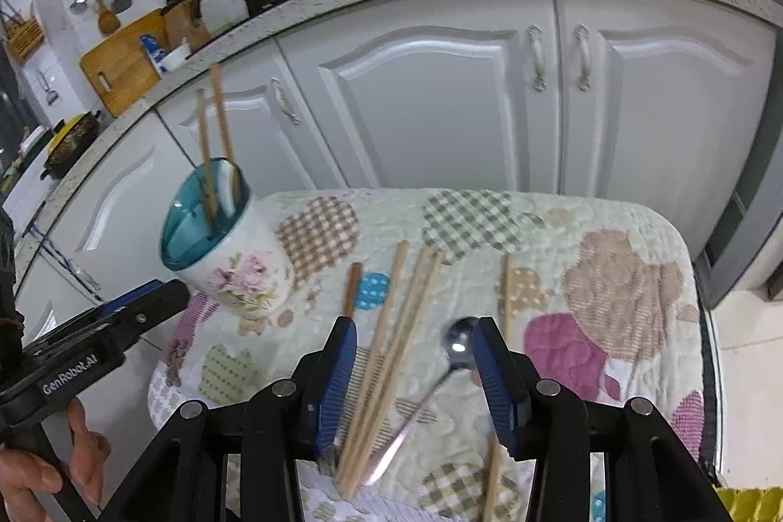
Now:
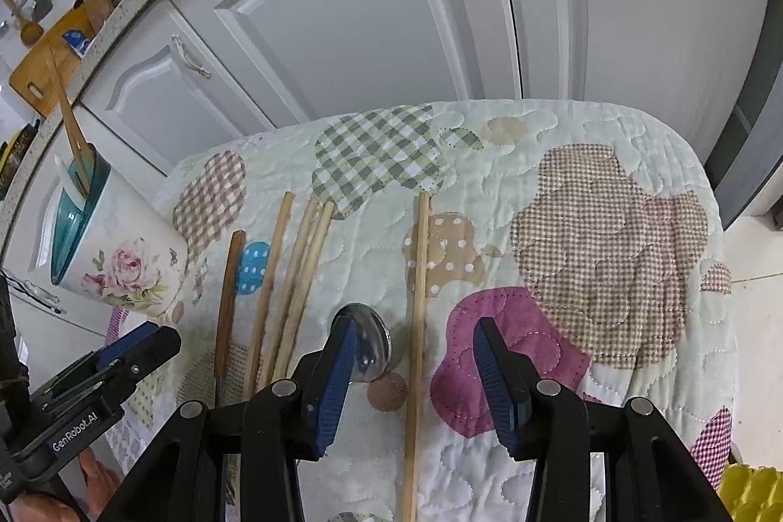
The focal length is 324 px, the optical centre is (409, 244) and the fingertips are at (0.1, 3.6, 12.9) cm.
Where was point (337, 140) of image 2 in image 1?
[440, 208]
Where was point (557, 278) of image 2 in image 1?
[589, 309]
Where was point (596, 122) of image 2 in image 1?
[617, 215]
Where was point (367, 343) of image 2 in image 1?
[469, 345]
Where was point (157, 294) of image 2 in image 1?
[268, 301]
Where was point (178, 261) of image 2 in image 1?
[290, 277]
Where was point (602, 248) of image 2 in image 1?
[616, 293]
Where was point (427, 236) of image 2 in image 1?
[511, 280]
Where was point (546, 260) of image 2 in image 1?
[582, 298]
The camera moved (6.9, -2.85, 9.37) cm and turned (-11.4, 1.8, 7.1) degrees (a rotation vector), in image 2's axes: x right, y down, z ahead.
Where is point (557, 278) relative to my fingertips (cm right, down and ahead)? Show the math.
Same point in image 1: (589, 309)
Lens distortion: too large to triangulate
Depth by eye ≈ 14.7 cm
Right of the camera ≈ 7.3 cm
Down from the camera ≈ 1.6 cm
From the fingertips = (right, down, depth) - fingertips = (7.3, 1.6, 14.7) - (0.1, 3.6, 12.9) = (7.2, -2.0, 1.8) cm
Would closing now pinch that exact spot? no
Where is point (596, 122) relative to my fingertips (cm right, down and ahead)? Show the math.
Same point in image 1: (617, 215)
Lens distortion: too large to triangulate
Depth by eye ≈ 17.5 cm
Right of the camera ≈ 12.2 cm
Down from the camera ≈ -8.0 cm
From the fingertips = (right, down, depth) - fingertips = (12.2, -8.0, 17.5) - (0.1, 3.6, 12.9) = (12.1, -11.6, 4.6) cm
Would closing now pinch that exact spot? no
